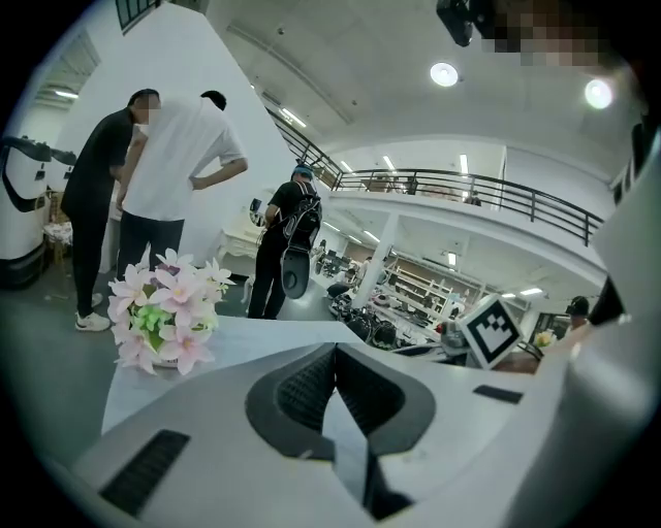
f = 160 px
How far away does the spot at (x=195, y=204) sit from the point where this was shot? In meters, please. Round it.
about 1.57 m
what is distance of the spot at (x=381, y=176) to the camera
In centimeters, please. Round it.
about 397 cm
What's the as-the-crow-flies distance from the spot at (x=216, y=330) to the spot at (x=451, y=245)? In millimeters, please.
about 5130 mm
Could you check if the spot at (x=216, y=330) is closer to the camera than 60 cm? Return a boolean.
true
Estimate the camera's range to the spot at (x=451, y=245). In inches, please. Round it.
about 151 in
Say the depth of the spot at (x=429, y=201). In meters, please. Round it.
about 2.77 m
